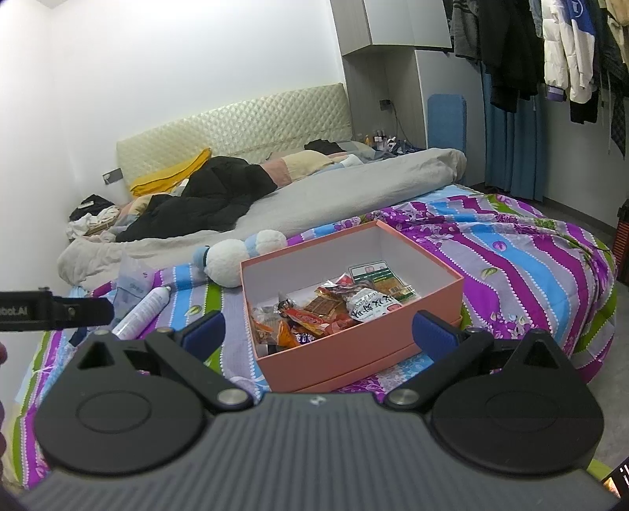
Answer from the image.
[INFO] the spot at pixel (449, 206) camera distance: 905 mm
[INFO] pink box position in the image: (354, 354)
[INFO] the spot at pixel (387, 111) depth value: 2264 mm
